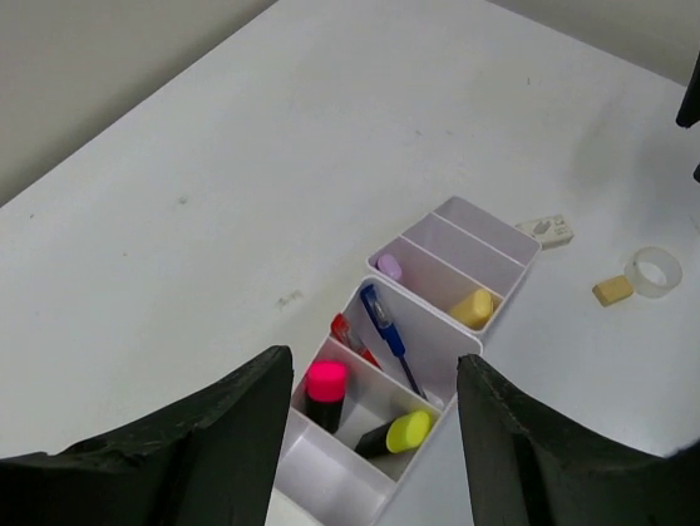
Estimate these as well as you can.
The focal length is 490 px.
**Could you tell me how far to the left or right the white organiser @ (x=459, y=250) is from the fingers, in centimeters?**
6.2 centimeters to the right

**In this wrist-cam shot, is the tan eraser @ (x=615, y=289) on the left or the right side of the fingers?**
right

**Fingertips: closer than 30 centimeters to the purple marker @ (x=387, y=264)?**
yep

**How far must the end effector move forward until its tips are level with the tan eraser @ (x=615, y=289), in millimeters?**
about 242 millimeters

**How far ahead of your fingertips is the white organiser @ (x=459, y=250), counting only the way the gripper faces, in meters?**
about 0.222 meters

